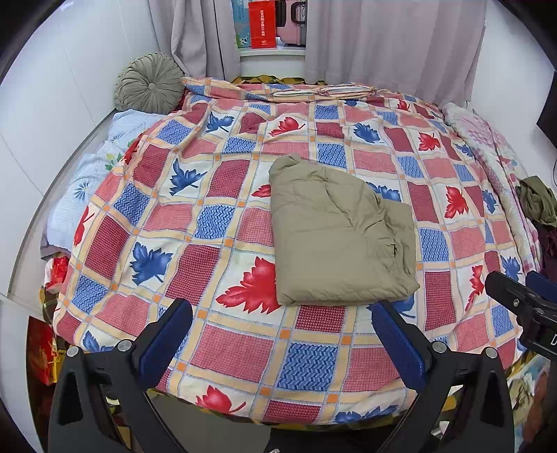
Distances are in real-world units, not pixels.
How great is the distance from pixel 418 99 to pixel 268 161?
1.02m

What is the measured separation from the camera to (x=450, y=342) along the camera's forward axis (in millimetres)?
338

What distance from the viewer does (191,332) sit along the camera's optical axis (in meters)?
0.38

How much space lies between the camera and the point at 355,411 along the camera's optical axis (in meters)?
0.28

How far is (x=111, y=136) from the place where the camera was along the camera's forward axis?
56.0 centimetres

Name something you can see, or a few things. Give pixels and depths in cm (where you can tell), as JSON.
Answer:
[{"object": "round green pleated cushion", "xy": [150, 83], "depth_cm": 64.4}, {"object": "pale floral sheet", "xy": [87, 181]}, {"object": "striped folded cloth", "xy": [320, 92], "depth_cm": 75.4}, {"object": "bed", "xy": [243, 352], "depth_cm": 36.7}]

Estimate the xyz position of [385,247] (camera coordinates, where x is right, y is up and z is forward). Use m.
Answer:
(0.191, -0.016, 0.361)

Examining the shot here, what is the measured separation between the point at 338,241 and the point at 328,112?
0.62 meters

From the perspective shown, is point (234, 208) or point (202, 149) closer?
point (234, 208)

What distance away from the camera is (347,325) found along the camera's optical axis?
39.3 centimetres

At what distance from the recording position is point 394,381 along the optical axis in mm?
307

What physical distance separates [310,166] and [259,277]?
266 mm

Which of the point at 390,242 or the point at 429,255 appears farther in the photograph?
the point at 429,255

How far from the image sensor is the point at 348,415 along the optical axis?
28.3 cm

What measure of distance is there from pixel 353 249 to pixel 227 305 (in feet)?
0.88

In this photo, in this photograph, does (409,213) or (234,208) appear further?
(234,208)

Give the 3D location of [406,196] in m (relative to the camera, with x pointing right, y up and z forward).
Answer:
(0.382, 0.130, 0.565)

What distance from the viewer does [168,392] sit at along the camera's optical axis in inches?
12.16
